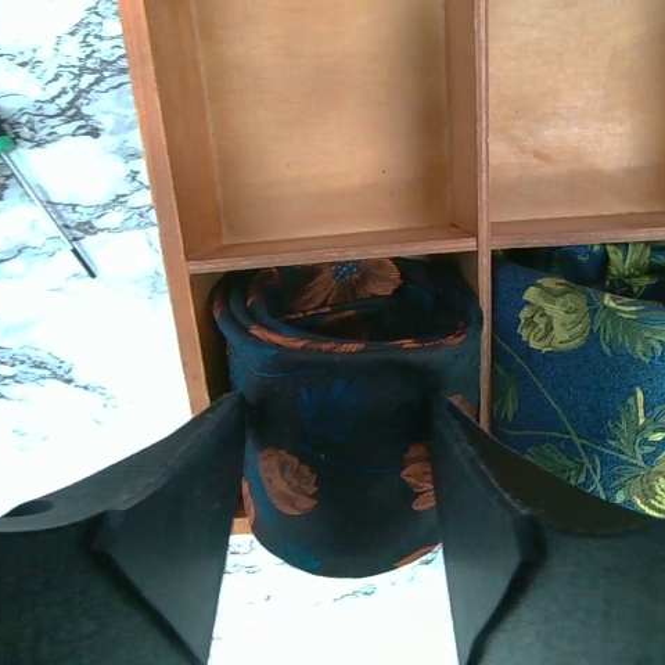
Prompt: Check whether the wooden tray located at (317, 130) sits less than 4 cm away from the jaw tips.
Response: no

